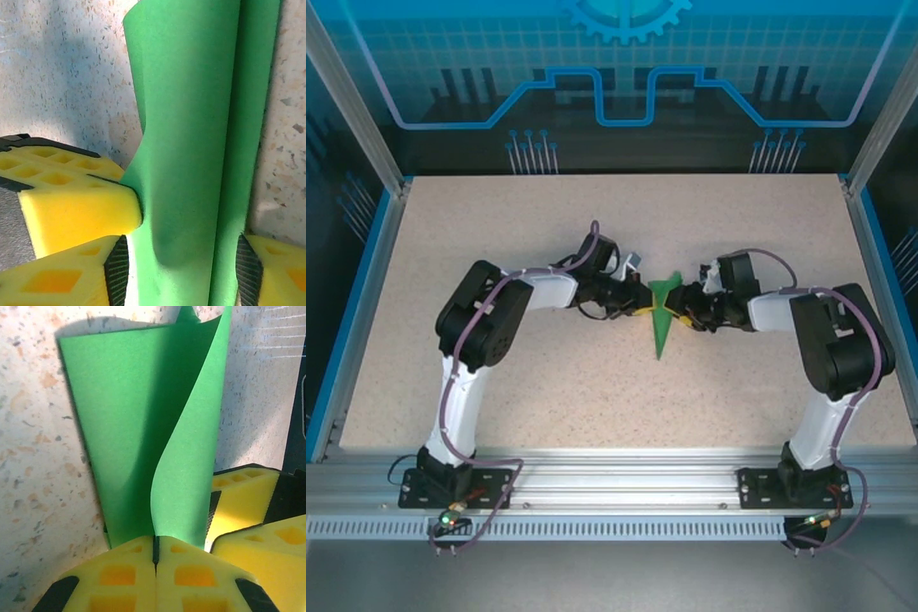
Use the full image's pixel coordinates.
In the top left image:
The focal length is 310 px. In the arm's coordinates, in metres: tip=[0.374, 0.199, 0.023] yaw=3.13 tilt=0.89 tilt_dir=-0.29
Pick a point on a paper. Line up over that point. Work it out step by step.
Paper: pixel (192, 104)
Where the gripper would land: (195, 244)
Gap right in the image ≈ 0.000 m
Gap up in the image ≈ 0.045 m
Image right, in the arm's axes = (cos(yaw), sin(yaw)) = (cos(3.13), sin(3.13)) = (-1.000, 0.012)
Image up, in the arm's axes = (-sin(yaw), cos(yaw)) = (-0.012, -1.000)
Move = gap right · image right + gap up · image up = 0.000 · (-1.000, 0.012) + 0.045 · (-0.012, -1.000) = (-0.001, -0.045) m
New position = tip + move = (0.374, 0.199) + (-0.001, -0.045) = (0.373, 0.154) m
Length of the move = √((-0.001)² + (-0.045)²) = 0.045 m
Lined up to begin with (within 0.02 m)? 0.045 ≥ 0.02, so no
